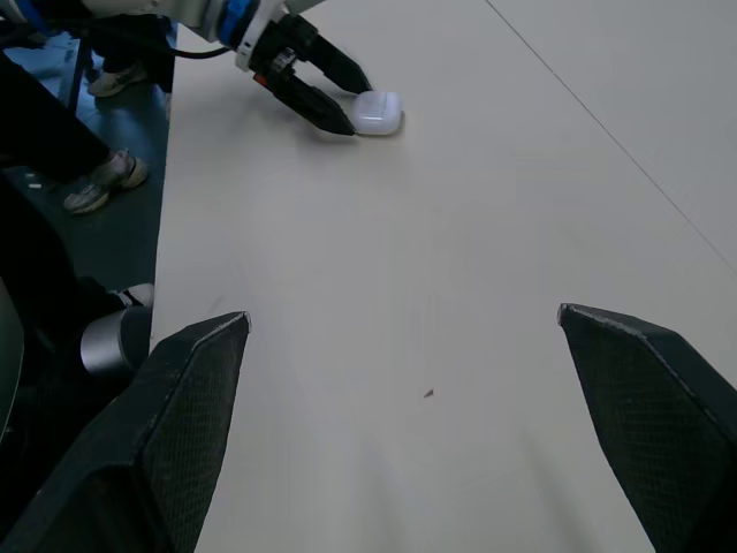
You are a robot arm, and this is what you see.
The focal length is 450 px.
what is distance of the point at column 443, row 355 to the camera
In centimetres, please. 27.2 centimetres.
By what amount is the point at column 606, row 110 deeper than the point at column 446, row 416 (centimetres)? 17.0 centimetres.
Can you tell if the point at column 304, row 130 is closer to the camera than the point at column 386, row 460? No.
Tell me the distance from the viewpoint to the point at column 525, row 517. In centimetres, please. 20.4 centimetres.
